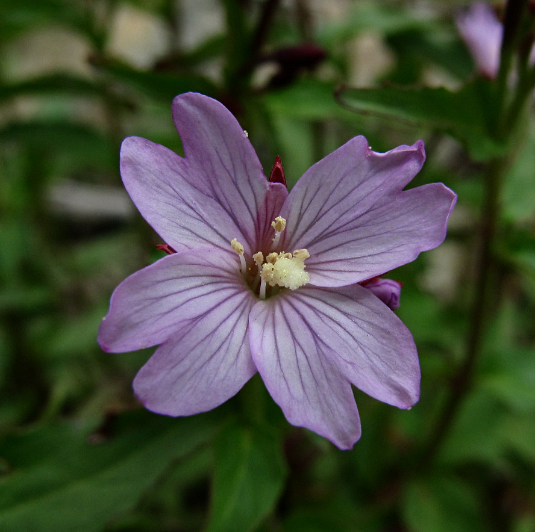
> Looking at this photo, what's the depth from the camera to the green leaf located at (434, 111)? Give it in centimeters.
6.3 centimeters
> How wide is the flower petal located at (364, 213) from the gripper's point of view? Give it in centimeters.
0.9 centimeters
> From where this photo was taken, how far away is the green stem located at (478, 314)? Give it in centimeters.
7.1 centimeters
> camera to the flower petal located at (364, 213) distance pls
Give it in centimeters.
5.5 centimeters
